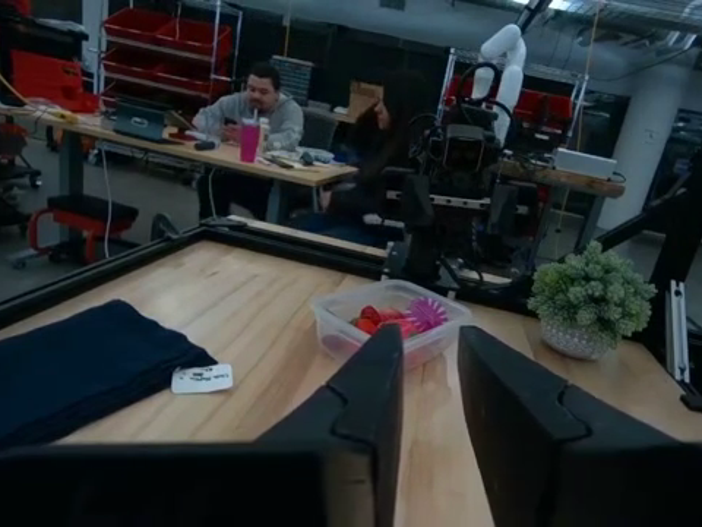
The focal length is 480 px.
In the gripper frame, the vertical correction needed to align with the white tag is 183 millimeters down.
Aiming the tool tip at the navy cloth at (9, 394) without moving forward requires 285 millimeters to the left and 147 millimeters down.
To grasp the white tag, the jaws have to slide left.
